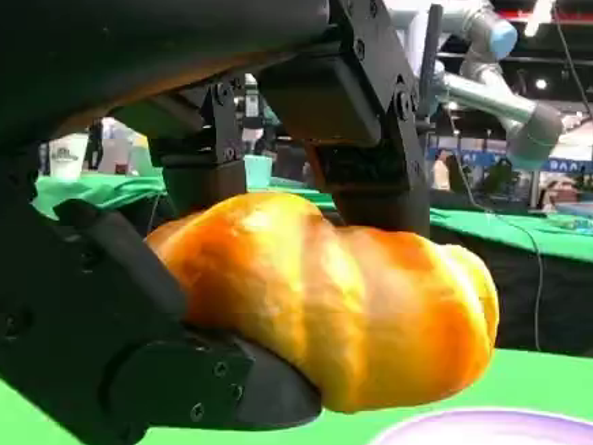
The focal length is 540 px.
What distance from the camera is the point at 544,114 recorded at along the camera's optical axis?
1.52 metres

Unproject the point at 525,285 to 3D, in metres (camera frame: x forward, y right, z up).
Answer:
(0.910, 0.397, -0.109)

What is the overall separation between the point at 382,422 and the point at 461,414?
66 mm

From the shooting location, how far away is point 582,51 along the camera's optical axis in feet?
18.63

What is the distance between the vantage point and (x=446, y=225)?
3.150ft

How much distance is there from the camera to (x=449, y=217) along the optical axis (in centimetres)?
101.4

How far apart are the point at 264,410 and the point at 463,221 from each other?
0.95 meters

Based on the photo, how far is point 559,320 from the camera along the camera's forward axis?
2.931ft

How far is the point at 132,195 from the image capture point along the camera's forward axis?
1.12 metres

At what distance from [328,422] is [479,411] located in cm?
9.6

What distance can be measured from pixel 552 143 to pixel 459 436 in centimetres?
149.8

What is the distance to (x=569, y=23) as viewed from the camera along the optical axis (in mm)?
5676

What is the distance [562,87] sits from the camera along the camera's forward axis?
576.2 centimetres

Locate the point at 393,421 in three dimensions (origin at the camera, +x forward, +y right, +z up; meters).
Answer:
(0.355, 0.064, -0.130)

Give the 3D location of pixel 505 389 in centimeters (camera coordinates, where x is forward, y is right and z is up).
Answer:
(42.3, 16.6, -13.4)

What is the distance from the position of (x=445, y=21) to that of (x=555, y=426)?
1.72 metres

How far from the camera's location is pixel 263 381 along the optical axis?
0.370 feet
